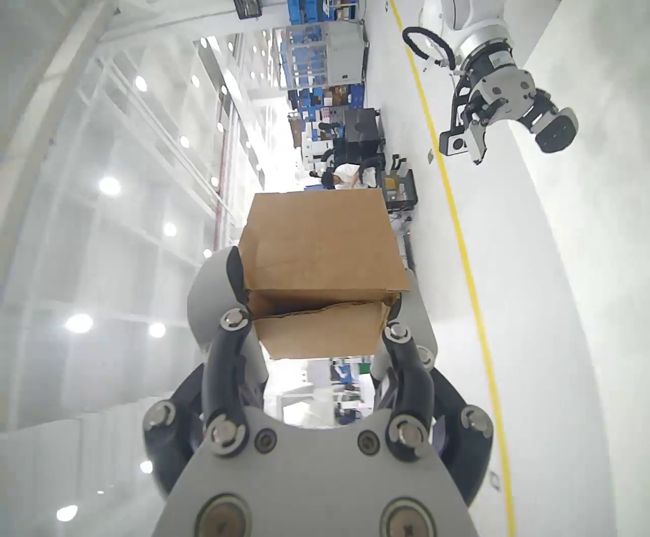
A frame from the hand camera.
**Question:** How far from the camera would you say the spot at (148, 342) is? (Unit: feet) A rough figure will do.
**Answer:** ~18 feet.

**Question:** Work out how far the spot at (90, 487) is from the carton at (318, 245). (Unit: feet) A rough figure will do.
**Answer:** ~22 feet.

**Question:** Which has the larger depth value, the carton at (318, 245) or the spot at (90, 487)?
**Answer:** The spot at (90, 487).

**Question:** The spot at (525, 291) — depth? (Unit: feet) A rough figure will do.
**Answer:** ~5 feet.

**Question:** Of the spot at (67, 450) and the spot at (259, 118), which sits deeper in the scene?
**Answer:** The spot at (259, 118).

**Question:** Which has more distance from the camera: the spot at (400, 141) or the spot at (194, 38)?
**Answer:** The spot at (194, 38).

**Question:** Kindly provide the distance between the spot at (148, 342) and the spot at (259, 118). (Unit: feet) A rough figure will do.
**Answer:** ~24 feet.

